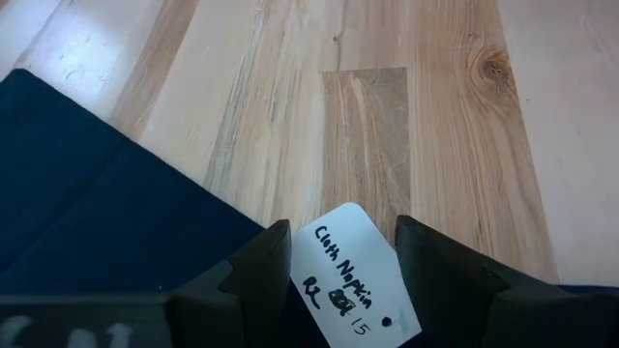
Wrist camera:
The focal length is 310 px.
how far do my fingers have to go to hit the tag seen at column 350, row 275, each way
Measure in mm. Answer: Shift 2 millimetres to the right, 10 millimetres down and 11 millimetres back.
